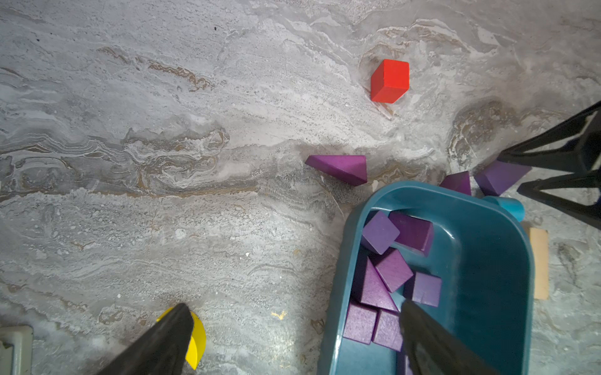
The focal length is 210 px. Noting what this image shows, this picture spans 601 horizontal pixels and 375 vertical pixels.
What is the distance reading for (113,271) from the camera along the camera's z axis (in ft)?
0.66

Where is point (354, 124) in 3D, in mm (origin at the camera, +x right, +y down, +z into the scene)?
(68, -72, 244)

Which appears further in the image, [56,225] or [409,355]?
[56,225]

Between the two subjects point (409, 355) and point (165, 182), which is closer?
point (409, 355)

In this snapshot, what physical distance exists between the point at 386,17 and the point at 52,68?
373 mm

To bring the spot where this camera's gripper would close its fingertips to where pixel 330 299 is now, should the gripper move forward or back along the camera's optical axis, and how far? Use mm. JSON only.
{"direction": "forward", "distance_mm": 116}

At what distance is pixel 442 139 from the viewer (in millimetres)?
255

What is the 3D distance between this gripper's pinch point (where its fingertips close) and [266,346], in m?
0.15

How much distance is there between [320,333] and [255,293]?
0.08 meters

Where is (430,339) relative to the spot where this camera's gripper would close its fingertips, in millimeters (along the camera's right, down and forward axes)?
(47, -2, -23)

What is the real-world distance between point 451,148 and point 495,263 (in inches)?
4.95

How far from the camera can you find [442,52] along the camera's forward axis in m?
0.27

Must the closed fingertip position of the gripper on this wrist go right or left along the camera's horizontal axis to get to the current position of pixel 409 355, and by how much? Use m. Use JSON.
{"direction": "right", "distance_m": 0.047}

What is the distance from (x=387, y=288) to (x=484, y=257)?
10.6cm

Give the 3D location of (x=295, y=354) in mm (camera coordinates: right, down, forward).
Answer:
(0, 154, 212)

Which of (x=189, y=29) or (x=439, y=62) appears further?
(x=439, y=62)

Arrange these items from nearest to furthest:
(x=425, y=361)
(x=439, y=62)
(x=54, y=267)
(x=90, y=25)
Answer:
(x=425, y=361), (x=54, y=267), (x=90, y=25), (x=439, y=62)

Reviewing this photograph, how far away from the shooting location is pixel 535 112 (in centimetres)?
27.4

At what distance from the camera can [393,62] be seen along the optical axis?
224 millimetres

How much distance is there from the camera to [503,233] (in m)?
0.19

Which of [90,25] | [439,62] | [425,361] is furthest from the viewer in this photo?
[439,62]

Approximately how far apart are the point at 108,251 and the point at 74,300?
0.05 meters

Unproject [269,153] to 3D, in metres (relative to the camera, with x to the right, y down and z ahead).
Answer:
(-0.028, -0.038, 0.229)

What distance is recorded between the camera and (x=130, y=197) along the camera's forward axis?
20.9 centimetres

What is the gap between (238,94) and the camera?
232mm

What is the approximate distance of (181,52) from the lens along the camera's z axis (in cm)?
22.9

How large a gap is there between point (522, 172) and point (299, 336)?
30.9cm
